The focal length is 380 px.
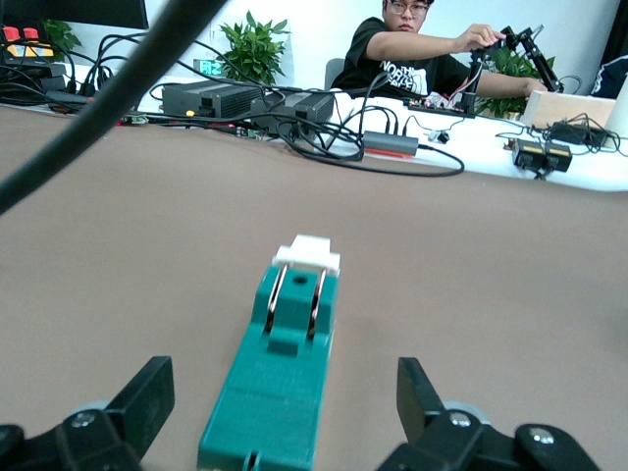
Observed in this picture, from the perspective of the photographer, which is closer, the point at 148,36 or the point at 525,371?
the point at 148,36

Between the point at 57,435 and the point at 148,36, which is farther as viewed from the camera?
the point at 57,435

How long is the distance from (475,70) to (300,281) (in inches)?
45.84

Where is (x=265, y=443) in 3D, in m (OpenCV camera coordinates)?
(-0.019, 0.076, 0.142)

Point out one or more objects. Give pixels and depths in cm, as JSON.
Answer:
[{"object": "load switch", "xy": [280, 383], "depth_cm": 16.6}]

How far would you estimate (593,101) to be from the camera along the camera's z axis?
3.407 ft

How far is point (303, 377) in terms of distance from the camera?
17.0 cm

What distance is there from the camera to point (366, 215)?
412 mm

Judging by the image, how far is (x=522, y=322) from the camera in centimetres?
27.2

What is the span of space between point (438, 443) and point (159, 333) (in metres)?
0.183

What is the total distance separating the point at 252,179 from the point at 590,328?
37.2 cm

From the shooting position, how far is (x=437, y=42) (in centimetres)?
131.8

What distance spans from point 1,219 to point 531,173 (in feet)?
2.396

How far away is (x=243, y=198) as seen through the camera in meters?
0.421

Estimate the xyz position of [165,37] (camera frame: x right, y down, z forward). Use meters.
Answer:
(-0.030, -0.040, 0.074)

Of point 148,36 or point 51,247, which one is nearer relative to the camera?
point 148,36

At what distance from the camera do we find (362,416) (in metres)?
0.191

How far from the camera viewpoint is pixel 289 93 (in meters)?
0.789
